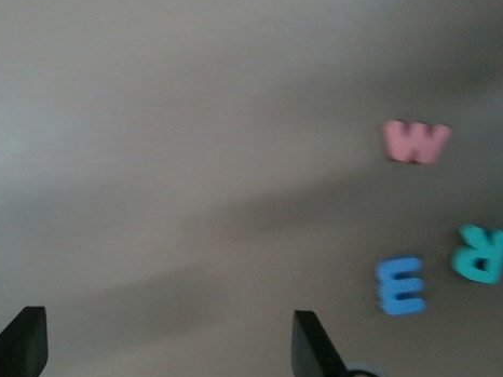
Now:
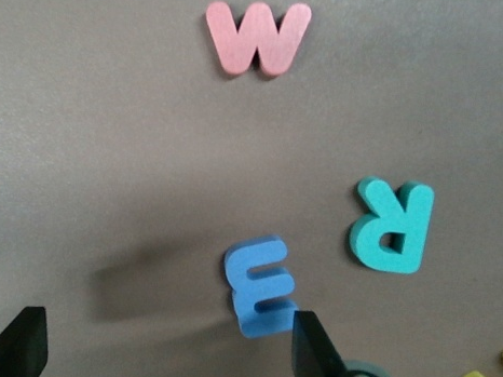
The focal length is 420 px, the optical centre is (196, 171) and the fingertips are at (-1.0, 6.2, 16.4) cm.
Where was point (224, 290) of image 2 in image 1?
[377, 285]
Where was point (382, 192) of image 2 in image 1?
[476, 233]
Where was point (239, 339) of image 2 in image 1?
[384, 315]
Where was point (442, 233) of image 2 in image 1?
out of view
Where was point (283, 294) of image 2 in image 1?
[413, 289]
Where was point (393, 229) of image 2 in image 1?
[481, 256]
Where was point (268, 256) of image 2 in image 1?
[407, 266]
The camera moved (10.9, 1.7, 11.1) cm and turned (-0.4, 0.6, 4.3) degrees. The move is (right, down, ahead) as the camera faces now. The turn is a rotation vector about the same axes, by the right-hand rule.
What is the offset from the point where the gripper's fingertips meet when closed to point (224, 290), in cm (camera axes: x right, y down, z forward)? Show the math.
Same point in image 1: (377, 285)
Lens distortion: small
Without the rotation = (377, 285) rotated by (0.4, -0.6, -4.3) degrees = (379, 268)
Shift in x = 379 − 224 = 155 px
Pixels from centre = 379 − 196 = 183 px
Depth = (focal length × move right − pixels from centre × move ahead) ÷ shift = (420 × 10.9 − 183 × 11.1) ÷ 155 = (4578 − 2031.3) ÷ 155 = 2546.7 ÷ 155 = 16.4 cm
Right of the camera = (x − centre x) × depth ÷ focal length = (224 − 196) × 16.4 ÷ 420 = 1.1 cm
Down from the camera = (y − centre y) × depth ÷ focal length = (290 − 171) × 16.4 ÷ 420 = 4.6 cm
Offset = (right, down, depth) − fingertips = (1.1, 4.6, 16.4) − (-1.0, 6.2, 16.4) = (2.1, -1.6, 0.0) cm
Is that point where the fingertips would close? maybe
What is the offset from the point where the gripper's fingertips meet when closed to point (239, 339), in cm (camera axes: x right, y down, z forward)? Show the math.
Same point in image 1: (384, 315)
Lens distortion: small
Without the rotation = (384, 315) rotated by (0.4, -0.6, -4.3) degrees = (388, 297)
Shift in x = 388 − 239 = 149 px
Pixels from centre = 388 − 196 = 192 px
Depth = (focal length × move right − pixels from centre × move ahead) ÷ shift = (420 × 10.9 − 192 × 11.1) ÷ 149 = (4578 − 2131.2) ÷ 149 = 2446.8 ÷ 149 = 16.4 cm
Right of the camera = (x − centre x) × depth ÷ focal length = (239 − 196) × 16.4 ÷ 420 = 1.7 cm
Down from the camera = (y − centre y) × depth ÷ focal length = (339 − 171) × 16.4 ÷ 420 = 6.6 cm
Offset = (right, down, depth) − fingertips = (1.7, 6.6, 16.4) − (-1.0, 6.2, 16.4) = (2.7, 0.4, 0.0) cm
Is that point where the fingertips would close? maybe
